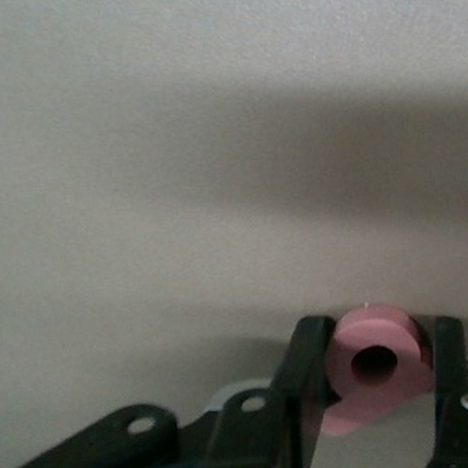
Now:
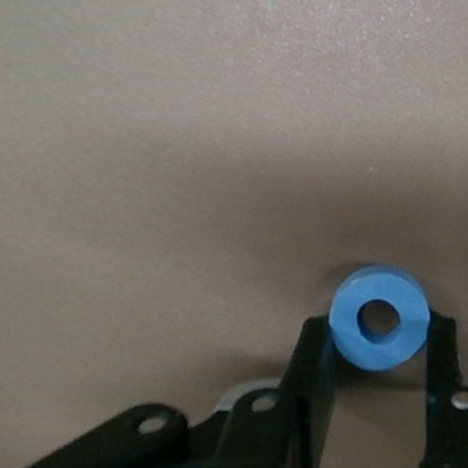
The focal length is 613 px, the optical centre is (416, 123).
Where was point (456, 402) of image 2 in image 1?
on the gripper
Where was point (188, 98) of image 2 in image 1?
out of view
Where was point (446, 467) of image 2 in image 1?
on the gripper
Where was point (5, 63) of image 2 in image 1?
out of view
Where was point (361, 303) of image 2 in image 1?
moved
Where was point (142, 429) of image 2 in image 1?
on the gripper
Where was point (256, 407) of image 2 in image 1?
on the gripper
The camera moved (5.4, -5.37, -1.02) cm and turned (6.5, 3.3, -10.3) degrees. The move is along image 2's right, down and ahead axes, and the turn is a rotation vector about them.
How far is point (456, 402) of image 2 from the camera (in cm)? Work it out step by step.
Match in image 1: it moves with the camera, so can't triangulate
Depth: about 11.6 cm
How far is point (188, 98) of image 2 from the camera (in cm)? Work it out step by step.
Match in image 1: out of view, so can't triangulate
Depth: about 15.4 cm
